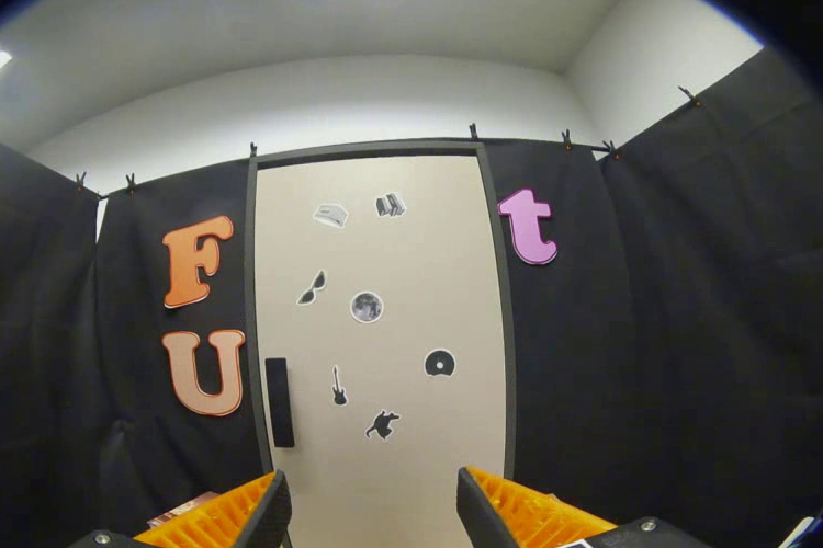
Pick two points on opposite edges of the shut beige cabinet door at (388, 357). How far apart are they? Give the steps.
True span ≈ 35.7 cm
Endpoints: (260, 366), (513, 350)
Span in the image = sqrt((513 - 260)^2 + (366 - 350)^2) = 254 px
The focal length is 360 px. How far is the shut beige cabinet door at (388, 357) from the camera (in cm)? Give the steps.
Depth = focal length * true span / span in the image = 360 * 35.7 / 254 = 50.6 cm
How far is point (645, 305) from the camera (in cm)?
84.8
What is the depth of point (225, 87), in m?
1.169
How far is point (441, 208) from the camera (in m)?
0.496
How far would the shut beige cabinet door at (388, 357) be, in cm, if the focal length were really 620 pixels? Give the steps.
Depth = focal length * true span / span in the image = 620 * 35.7 / 254 = 87.1 cm
